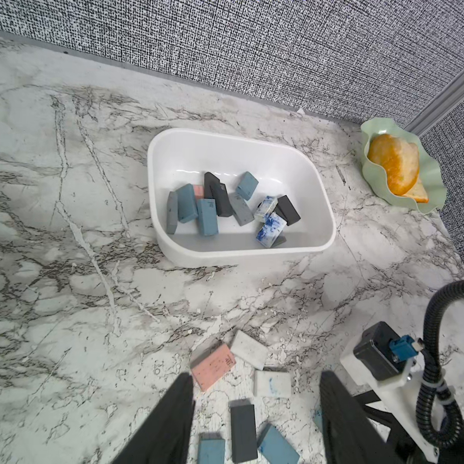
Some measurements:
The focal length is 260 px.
Input: Wrist camera view: which way, up or down, to aim the gripper at the white storage box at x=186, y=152?
Output: Up.
Input: Is the blue eraser at x=186, y=194 inside 600mm of the manipulator's finger tips? Answer yes or no.
Output: Yes.
Input: distance gripper fingertips→the teal eraser at x=207, y=205? No need to be exact.
Output: 254mm.
Input: How far ahead of the fingertips, along the approach axis, is the pink eraser at x=214, y=366? No need to be exact.
Output: 123mm.
Input: How far must you still advance to be level with the white storage box? No need to be exact.
Output: 287mm.
Input: How far must I translate sideways so my jaws align with the white storage box? No need to be exact.
Output: Left 86mm.
Input: Give me the side offset to the pink eraser at x=214, y=366, measured from the fingertips. No need to be exact.
Output: Left 40mm.
